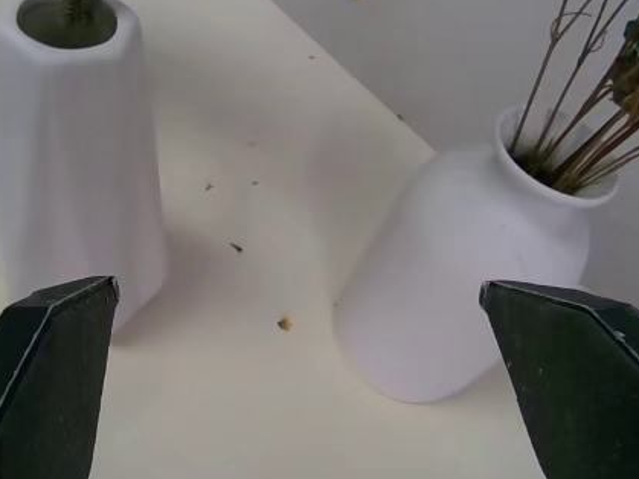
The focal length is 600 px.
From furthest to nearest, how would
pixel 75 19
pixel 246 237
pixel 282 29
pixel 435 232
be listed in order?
pixel 282 29 > pixel 246 237 > pixel 435 232 > pixel 75 19

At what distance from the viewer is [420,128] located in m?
0.49

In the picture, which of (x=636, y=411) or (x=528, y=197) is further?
(x=528, y=197)

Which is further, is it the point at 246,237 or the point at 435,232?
the point at 246,237

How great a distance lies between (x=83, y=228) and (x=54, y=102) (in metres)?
0.06

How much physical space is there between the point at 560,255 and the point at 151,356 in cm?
18.7

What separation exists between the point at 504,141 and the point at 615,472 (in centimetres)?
17.9

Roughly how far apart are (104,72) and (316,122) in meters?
0.27

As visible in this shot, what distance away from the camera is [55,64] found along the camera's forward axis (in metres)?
0.17

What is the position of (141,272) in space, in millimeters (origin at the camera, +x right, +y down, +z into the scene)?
(-78, 14, 258)

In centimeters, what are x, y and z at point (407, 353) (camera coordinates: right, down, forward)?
(3.9, 5.1, 27.8)

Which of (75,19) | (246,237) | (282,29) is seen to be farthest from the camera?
(282,29)

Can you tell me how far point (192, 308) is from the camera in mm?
313

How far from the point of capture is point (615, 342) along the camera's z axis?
3.00 inches

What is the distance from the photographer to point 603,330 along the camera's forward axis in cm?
7.8

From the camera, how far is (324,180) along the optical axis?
0.41 meters

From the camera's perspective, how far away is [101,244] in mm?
230

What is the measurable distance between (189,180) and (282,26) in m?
0.20

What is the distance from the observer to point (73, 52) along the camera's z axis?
0.17 metres

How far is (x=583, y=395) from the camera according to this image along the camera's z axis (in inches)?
3.21

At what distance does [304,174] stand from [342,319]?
12.3 centimetres

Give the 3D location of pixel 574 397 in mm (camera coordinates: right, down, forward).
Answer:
(33, 21, 83)

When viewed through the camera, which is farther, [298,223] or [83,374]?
[298,223]
